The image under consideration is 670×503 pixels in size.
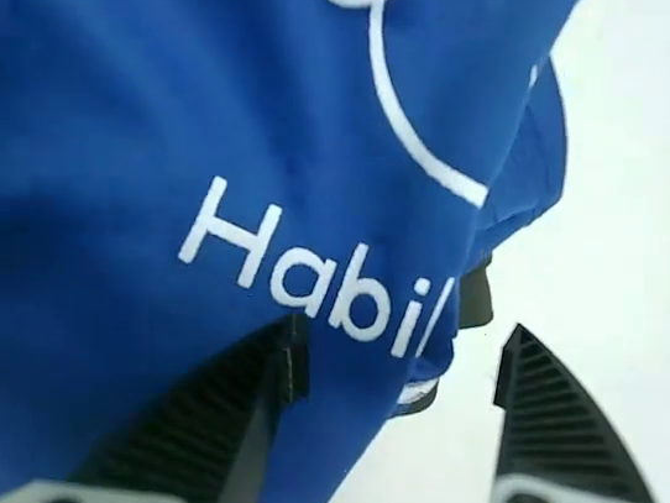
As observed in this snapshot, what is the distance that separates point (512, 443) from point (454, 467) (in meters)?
0.169

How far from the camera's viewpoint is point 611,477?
0.082m

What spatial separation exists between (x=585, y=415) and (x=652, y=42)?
0.171 m

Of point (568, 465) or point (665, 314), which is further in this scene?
point (665, 314)

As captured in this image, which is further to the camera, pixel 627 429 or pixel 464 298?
pixel 627 429

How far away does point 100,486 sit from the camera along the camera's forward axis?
0.266ft

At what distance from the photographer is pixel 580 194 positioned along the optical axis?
21.9cm

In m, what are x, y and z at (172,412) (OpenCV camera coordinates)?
(-0.028, 0.028, 0.098)

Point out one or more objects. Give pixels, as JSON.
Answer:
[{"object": "blue shirt", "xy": [116, 143]}]

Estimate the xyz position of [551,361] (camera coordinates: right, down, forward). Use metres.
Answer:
(0.044, 0.022, 0.113)

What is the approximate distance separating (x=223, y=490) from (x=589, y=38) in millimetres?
201

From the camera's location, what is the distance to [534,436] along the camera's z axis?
0.091m

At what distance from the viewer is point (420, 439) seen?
0.241m

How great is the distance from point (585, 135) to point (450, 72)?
98mm

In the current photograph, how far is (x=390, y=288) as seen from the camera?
14.6cm

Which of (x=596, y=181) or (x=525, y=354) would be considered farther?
(x=596, y=181)

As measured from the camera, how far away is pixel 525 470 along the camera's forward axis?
84 mm

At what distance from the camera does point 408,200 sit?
0.472ft
